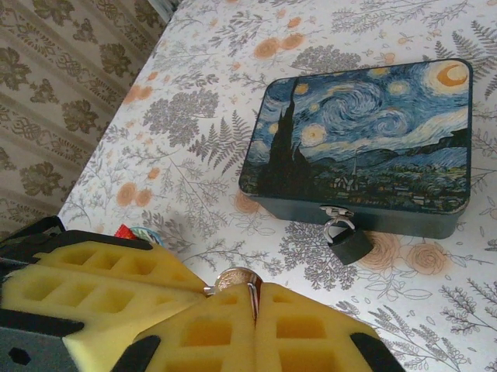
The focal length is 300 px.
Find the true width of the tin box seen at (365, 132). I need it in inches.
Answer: Around 6.9 in across.
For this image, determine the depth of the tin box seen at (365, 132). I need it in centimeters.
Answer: It's roughly 24.1 cm from the lens.
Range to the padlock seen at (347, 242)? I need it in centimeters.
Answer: Maybe 25.9 cm.
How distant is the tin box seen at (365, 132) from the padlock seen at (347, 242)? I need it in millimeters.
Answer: The distance is about 93 mm.
